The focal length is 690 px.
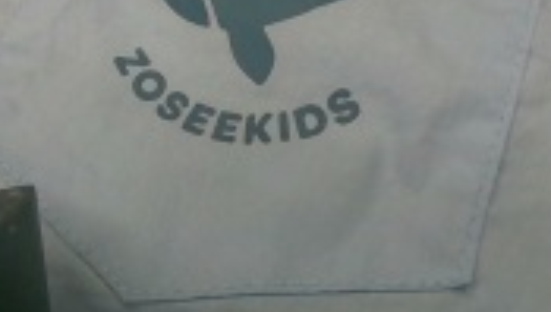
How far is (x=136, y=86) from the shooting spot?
0.122 m

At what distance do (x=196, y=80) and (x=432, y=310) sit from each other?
0.057 meters

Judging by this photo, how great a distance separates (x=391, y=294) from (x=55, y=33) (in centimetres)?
7.7

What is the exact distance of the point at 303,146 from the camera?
0.114 meters

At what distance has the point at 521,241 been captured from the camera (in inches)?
4.16

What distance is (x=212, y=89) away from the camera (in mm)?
120

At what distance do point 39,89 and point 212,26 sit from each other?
0.107 feet

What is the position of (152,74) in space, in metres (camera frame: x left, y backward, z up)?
(0.022, -0.123, 0.015)

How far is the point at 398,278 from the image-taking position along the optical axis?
104 mm

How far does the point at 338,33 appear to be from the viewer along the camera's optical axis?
4.91 inches

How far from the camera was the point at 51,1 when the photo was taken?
133mm

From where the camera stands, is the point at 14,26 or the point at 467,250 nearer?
the point at 467,250

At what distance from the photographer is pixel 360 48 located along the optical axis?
0.401ft

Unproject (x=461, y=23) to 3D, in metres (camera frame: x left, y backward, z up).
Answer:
(-0.034, -0.124, 0.024)

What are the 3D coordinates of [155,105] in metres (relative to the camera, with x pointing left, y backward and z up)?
(0.020, -0.120, 0.009)

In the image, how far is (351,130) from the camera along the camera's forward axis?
115 mm

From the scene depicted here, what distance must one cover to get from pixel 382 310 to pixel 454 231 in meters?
0.017
